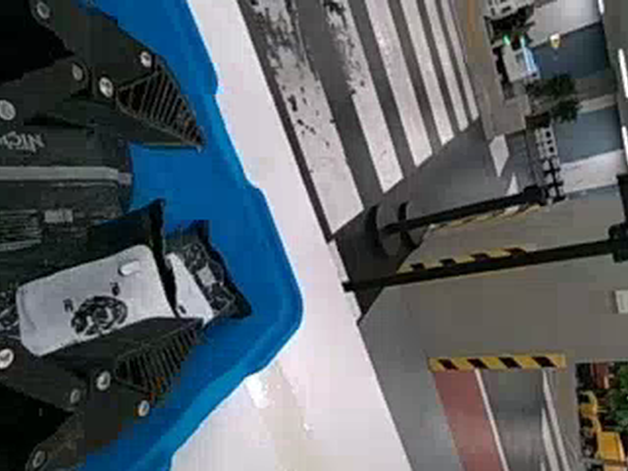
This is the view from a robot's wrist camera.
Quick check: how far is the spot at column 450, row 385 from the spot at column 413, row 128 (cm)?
196.9
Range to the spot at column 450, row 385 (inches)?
117.5
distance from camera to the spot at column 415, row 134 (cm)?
335.0
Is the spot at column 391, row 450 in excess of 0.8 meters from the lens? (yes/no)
No.
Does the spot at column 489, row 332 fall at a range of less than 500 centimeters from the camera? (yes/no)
Yes.
